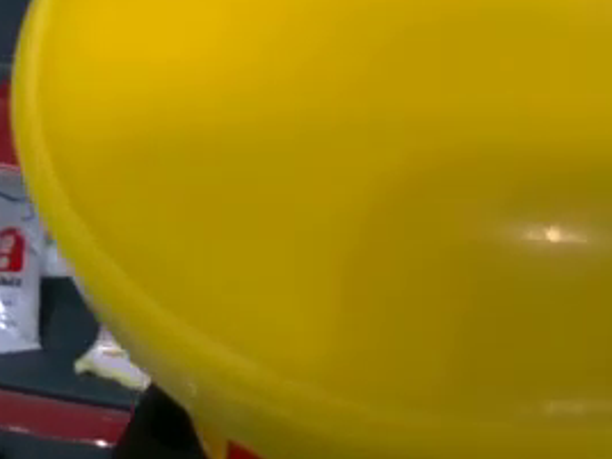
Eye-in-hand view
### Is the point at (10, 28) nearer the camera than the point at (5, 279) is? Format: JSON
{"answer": true}

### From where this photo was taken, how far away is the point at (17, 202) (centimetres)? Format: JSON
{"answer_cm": 76.7}

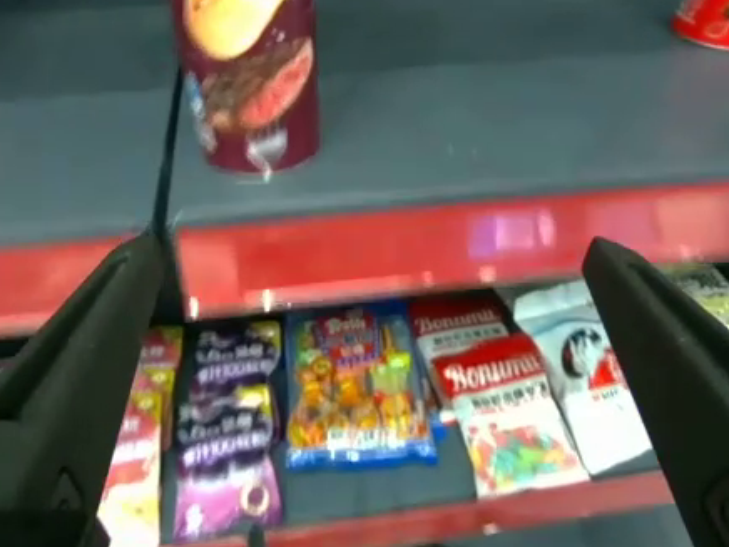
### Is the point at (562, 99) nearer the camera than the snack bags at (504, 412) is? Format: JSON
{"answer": true}

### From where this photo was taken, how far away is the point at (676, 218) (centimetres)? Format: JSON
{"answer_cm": 29.7}

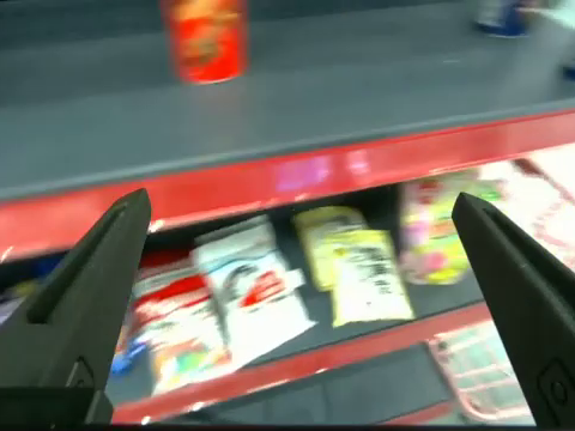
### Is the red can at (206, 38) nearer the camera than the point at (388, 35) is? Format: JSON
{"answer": true}

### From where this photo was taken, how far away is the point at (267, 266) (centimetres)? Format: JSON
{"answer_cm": 70.4}

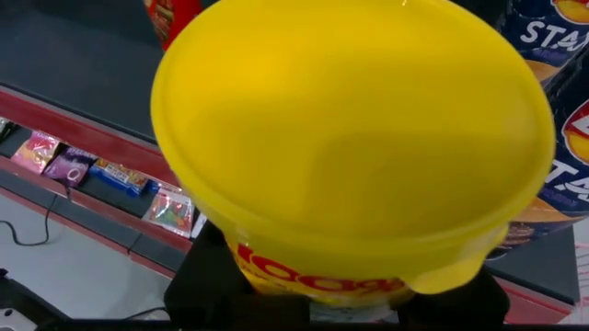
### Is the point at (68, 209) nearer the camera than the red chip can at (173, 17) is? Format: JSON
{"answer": false}

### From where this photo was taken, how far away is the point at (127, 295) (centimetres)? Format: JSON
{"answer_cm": 111.6}

